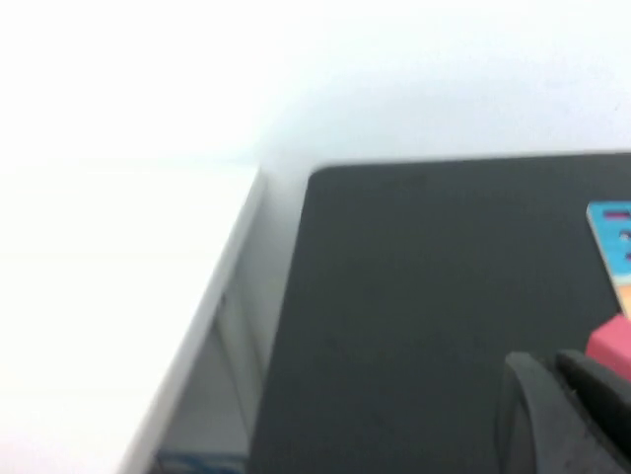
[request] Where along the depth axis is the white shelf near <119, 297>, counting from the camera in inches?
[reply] The depth at the white shelf near <119, 297> is 22.2 inches.
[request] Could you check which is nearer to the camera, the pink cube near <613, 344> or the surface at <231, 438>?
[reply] Of the pink cube near <613, 344> and the surface at <231, 438>, the shallower in depth is the pink cube near <613, 344>.
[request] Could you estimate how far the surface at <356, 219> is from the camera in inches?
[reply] From the lens, the surface at <356, 219> is about 25.1 inches away.
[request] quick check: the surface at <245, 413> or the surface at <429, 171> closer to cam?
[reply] Between the surface at <429, 171> and the surface at <245, 413>, the nearer to the camera turns out to be the surface at <429, 171>.
